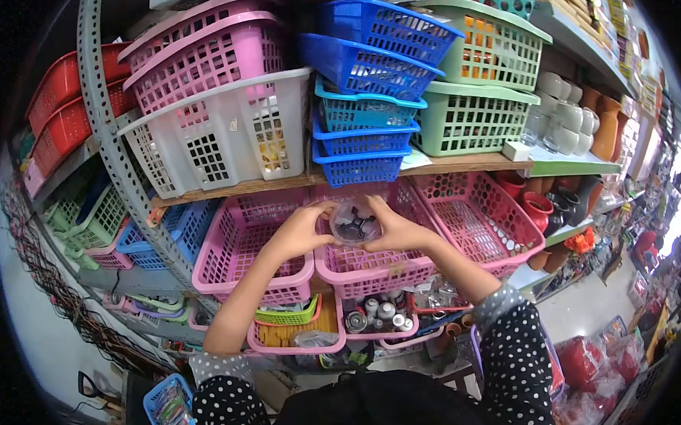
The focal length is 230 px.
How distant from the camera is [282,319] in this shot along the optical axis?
62.1cm

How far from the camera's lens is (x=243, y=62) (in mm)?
249

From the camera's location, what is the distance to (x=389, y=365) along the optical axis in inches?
49.94

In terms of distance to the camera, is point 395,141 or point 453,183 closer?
point 395,141

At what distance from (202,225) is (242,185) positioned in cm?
40.9

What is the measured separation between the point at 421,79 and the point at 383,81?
0.05m

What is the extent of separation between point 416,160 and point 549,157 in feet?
1.53

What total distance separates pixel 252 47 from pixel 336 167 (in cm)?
21.5

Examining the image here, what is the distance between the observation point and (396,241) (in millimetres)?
355

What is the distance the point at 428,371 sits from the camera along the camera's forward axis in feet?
3.95

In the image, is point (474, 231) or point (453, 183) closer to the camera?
point (474, 231)

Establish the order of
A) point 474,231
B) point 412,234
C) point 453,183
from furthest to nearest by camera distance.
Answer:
point 453,183 → point 474,231 → point 412,234

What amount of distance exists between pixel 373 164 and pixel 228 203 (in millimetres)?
614

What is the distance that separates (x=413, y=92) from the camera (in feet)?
0.76

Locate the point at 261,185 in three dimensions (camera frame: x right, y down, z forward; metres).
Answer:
(-0.131, -0.044, 0.365)

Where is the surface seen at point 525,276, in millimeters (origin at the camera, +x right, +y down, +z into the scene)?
(1057, 371, 963)

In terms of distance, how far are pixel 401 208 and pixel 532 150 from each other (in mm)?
492

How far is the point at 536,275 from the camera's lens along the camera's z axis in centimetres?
94.4

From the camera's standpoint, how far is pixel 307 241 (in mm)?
372

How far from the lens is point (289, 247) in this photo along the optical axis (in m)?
0.36

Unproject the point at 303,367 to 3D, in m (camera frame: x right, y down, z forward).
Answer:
(-0.205, 0.838, 1.029)

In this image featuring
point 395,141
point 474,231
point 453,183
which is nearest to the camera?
point 395,141
